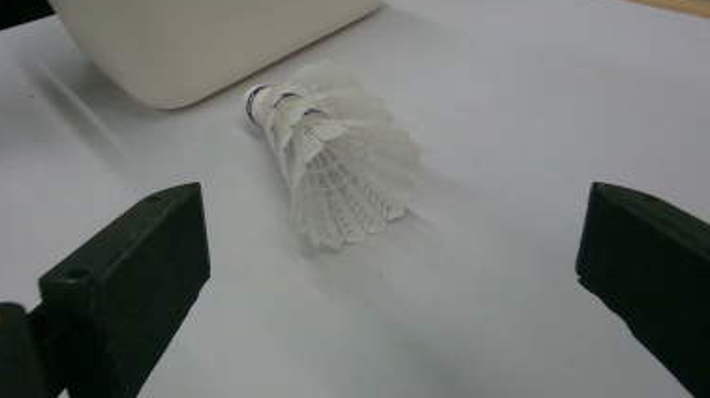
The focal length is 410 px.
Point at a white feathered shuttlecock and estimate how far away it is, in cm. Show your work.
Position in the image: (350, 214)
Edge pixels: (303, 68), (379, 232)
Size in the image = sqrt((379 - 303)^2 + (232 - 68)^2) = 181 px
Physical size: about 9.2 cm
Depth = focal length * physical size / size in the image = 410 * 9.2 / 181 = 20.8 cm
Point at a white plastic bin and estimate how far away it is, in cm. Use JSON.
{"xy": [181, 17], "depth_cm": 24.6}
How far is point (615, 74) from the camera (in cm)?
27.9
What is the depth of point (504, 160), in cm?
22.7
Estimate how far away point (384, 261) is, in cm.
18.6
